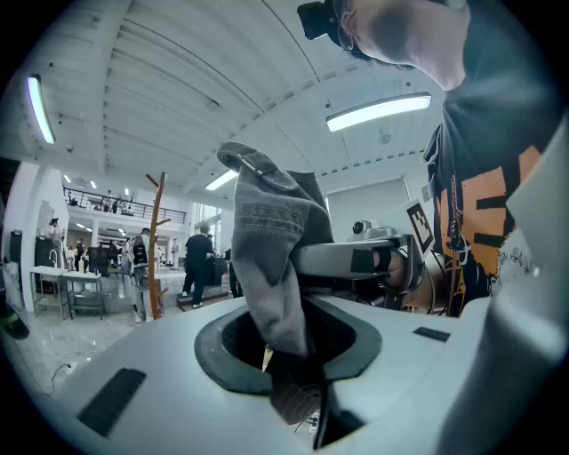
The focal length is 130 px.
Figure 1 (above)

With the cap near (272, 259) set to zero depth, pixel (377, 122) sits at 1.31 m.
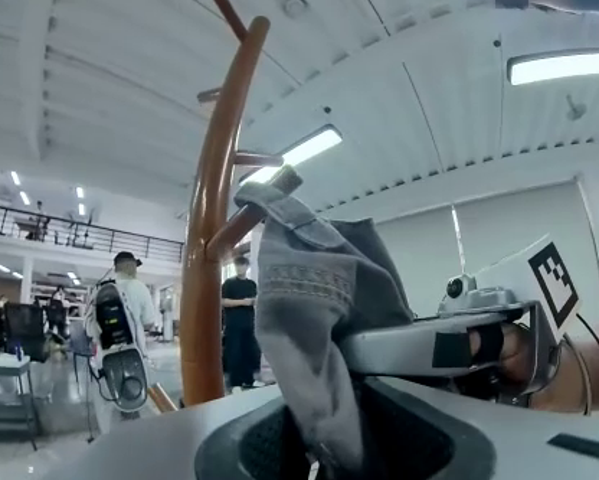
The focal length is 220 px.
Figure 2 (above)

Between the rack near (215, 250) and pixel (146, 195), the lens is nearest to the rack near (215, 250).
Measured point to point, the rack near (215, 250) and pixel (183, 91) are 2.09 m apart.
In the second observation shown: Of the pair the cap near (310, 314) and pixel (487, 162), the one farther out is pixel (487, 162).
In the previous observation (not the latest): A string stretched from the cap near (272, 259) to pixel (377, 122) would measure 2.40 m.
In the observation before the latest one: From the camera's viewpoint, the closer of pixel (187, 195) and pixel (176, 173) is pixel (176, 173).
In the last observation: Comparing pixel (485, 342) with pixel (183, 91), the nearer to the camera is pixel (485, 342).
